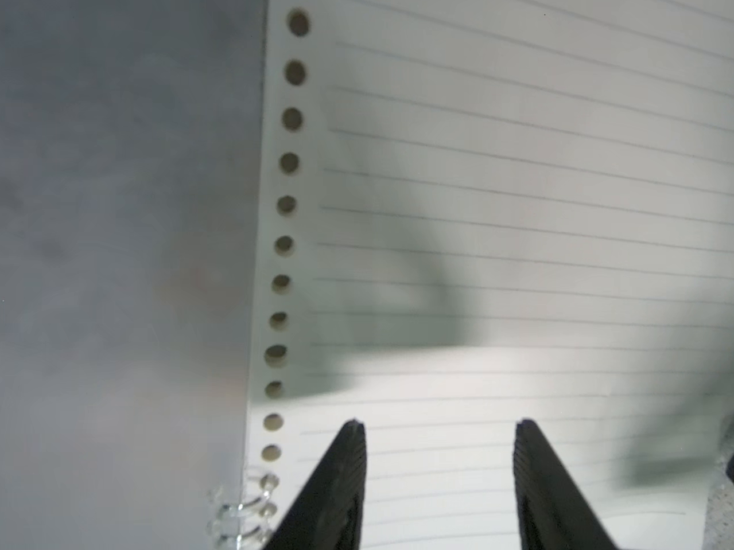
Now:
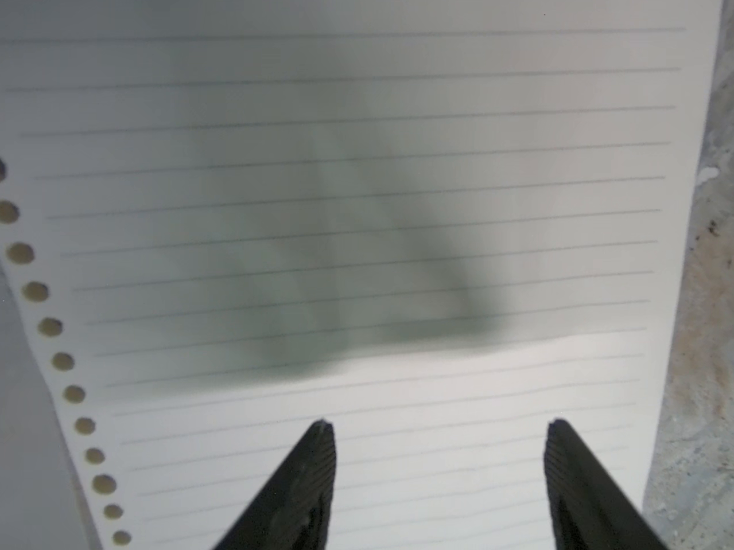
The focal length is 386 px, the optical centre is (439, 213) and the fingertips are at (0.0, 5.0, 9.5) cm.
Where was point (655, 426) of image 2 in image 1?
out of view
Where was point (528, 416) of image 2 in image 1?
[657, 372]
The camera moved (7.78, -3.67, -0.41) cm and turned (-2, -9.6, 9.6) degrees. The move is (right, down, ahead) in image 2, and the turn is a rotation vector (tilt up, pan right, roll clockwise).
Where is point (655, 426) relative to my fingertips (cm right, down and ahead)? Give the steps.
In image 1: out of view, so can't triangulate
Depth ≈ 14.1 cm
Right of the camera ≈ 7.9 cm
Down from the camera ≈ 7.3 cm
From the fingertips = (right, down, depth) − fingertips = (7.9, 7.3, 14.1) − (0.0, 5.0, 9.5) = (7.9, 2.3, 4.6) cm
Between the fingers? no
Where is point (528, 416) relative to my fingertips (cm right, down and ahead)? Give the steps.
In image 1: (657, 372)
Lens distortion: small
With the camera's turn undone = (657, 372) rotated by (2, 9.6, -9.6) degrees = (775, 327)
Parallax in x = 775 − 528 = 247 px
Pixels from centre = 775 − 439 = 336 px
Depth = (focal length × move right − pixels from centre × move ahead) / parallax = (386 × 7.78 − 336 × (-0.41)) / 247 = (3003.08 − (-137.76)) / 247 = 3140.84 / 247 = 12.7 cm
Right of the camera ≈ 2.9 cm
Down from the camera ≈ 6.3 cm
From the fingertips = (right, down, depth) − fingertips = (2.9, 6.3, 12.7) − (0.0, 5.0, 9.5) = (2.9, 1.3, 3.2) cm
Between the fingers? no
